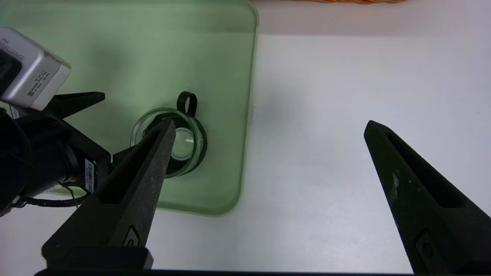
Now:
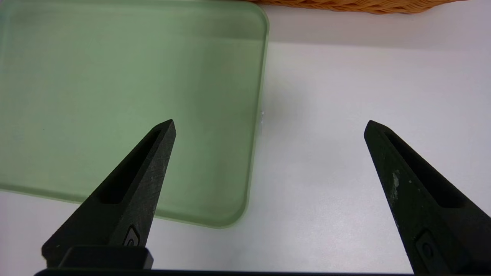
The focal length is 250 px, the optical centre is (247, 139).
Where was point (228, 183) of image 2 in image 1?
[221, 173]
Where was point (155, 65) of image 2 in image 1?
[149, 59]
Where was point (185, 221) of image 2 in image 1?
[179, 211]
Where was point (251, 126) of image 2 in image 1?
[243, 117]
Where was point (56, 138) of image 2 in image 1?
hidden
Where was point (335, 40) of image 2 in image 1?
[324, 32]
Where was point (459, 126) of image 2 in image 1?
[447, 114]
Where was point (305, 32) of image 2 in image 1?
[295, 24]
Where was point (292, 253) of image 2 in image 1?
[284, 241]
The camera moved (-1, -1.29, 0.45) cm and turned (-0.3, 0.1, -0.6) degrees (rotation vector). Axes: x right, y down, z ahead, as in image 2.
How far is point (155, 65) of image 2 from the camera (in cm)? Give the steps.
Same point in image 1: (149, 59)
Lens distortion: small
Corrected for the turn = (149, 59) rotated by (0.3, -0.1, 0.6) degrees = (149, 56)
Shift in y = 56 - 65 = -9 px, too small to triangulate
Depth ~ 32.2 cm
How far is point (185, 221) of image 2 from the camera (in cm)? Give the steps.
Same point in image 1: (179, 211)
Lens distortion: small
Corrected for the turn = (179, 211) rotated by (0.3, -0.1, 0.6) degrees = (178, 209)
Shift in y = 209 - 221 = -12 px
Pixels from centre = 209 - 139 = 70 px
Depth = (focal length * move down - pixels from centre * move ahead) / shift = (250 * (-1.29) - 70 * 0.45) / (-12) = (-322.5 - 31.5) / (-12) = -354 / (-12) = 29.5 cm
